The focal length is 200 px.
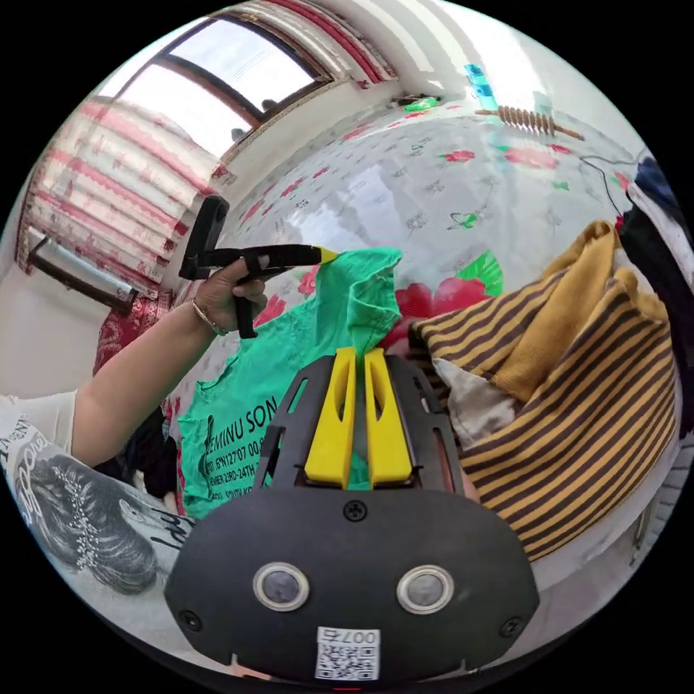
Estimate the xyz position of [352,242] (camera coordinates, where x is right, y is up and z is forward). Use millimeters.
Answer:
(7, 220, 358)

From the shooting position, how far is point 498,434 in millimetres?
116

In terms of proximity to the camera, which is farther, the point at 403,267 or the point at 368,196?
the point at 368,196

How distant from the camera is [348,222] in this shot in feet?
1.277

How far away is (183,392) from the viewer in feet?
2.019

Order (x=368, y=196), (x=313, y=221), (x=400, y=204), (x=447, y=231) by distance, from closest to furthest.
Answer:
1. (x=447, y=231)
2. (x=400, y=204)
3. (x=368, y=196)
4. (x=313, y=221)

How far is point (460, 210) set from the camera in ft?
0.828

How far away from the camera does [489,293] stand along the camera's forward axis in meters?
0.200

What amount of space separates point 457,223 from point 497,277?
12.1 cm

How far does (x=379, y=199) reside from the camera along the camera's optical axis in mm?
364

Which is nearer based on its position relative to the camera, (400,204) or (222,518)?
(222,518)

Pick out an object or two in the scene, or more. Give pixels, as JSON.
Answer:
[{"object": "green t-shirt", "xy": [318, 348]}]

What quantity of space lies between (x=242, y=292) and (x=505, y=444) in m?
0.283

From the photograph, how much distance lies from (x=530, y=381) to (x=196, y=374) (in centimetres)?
78.7

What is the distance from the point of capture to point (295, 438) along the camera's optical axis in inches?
2.79

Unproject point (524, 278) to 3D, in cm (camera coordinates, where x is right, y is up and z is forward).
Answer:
(21.2, 9.4, 17.9)

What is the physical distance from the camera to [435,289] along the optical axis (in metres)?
0.242

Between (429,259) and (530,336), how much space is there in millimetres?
185
